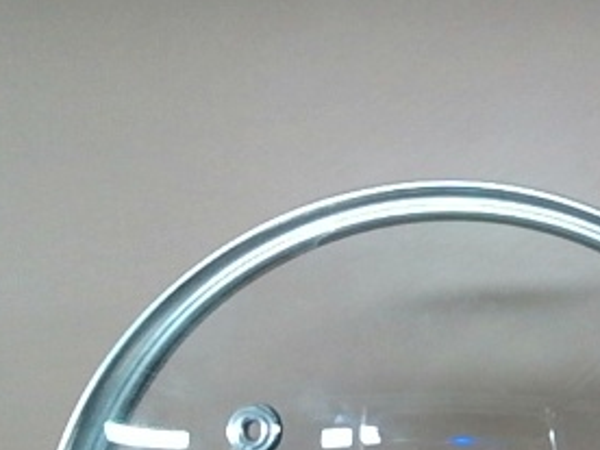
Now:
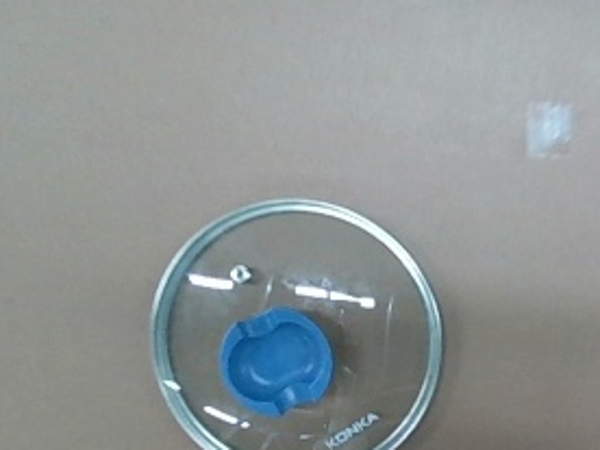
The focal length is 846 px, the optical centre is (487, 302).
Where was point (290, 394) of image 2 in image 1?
out of view
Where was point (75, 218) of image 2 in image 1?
out of view
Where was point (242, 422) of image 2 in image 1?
out of view
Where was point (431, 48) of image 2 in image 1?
out of view
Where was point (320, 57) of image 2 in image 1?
out of view
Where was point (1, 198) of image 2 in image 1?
out of view
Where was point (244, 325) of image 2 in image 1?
out of view
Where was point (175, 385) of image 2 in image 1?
out of view
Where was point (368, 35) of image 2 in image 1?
out of view
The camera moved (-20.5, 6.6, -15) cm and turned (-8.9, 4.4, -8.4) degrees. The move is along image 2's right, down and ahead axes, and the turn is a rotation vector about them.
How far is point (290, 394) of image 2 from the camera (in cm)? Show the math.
Match in image 1: out of view, so can't triangulate
Depth by eye ≈ 46.2 cm
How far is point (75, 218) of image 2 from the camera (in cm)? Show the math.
Match in image 1: out of view, so can't triangulate
Depth by eye ≈ 49.6 cm
